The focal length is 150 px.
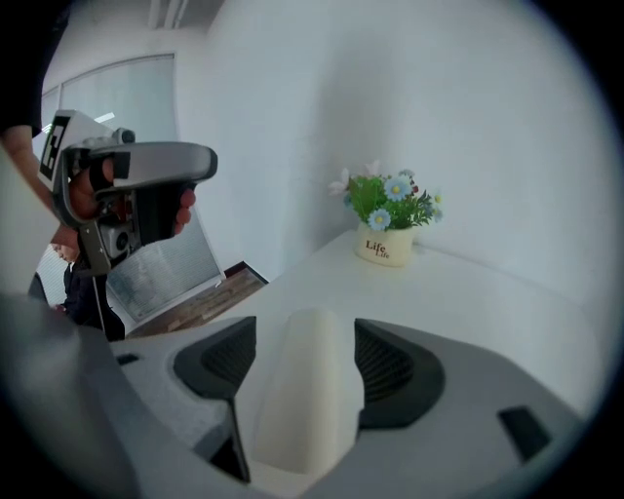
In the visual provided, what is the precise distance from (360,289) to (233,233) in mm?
1482

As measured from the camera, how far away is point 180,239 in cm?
118.1

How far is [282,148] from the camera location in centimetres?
50.7

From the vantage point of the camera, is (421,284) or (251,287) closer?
(421,284)

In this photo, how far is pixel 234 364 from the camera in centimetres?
6.1

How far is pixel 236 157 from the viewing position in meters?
0.786

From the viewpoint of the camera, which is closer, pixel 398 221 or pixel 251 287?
pixel 398 221

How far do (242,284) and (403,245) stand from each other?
1.565 meters

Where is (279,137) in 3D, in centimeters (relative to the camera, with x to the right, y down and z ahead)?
(-12.6, -43.3, 49.0)

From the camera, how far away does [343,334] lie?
0.163m

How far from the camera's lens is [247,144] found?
2.124 feet

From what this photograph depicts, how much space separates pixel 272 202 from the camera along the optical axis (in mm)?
717

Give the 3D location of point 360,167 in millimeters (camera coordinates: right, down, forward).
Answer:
(130, -218, 355)

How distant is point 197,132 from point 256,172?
849mm

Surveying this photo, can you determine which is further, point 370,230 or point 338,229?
point 338,229

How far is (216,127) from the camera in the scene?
2.610 feet

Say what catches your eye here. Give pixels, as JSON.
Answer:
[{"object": "pot", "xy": [387, 229]}]

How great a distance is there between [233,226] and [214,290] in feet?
2.479
